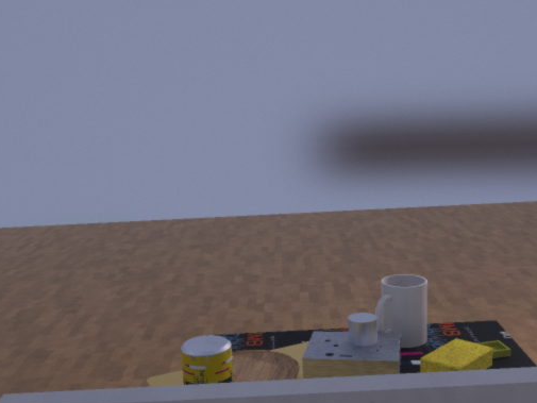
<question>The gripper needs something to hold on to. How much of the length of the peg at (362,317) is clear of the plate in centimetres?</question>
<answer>3.8 centimeters</answer>
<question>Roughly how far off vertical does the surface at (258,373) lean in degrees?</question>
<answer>90 deg</answer>
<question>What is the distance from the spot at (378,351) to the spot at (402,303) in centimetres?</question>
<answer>13.4 centimeters</answer>
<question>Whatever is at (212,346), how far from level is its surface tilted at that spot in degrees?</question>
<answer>2 deg</answer>
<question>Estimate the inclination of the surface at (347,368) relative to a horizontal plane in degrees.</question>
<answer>90 deg</answer>
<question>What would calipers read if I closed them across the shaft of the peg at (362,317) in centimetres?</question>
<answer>4.6 centimeters</answer>
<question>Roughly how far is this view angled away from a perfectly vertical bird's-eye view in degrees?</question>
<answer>80 deg</answer>
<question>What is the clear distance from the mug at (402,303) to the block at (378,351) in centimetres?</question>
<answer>2.3 centimeters</answer>
